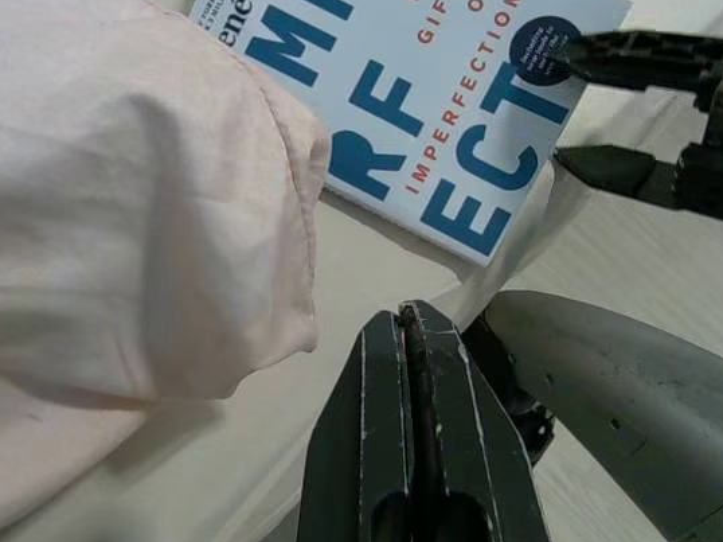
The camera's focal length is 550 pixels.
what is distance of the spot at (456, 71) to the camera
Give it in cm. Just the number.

27.9

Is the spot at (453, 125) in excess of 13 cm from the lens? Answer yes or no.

yes

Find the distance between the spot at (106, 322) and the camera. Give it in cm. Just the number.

15.5

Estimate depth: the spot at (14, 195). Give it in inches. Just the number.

4.9

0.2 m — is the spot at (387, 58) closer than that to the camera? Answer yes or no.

no

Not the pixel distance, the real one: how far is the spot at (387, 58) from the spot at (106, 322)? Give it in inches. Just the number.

7.6

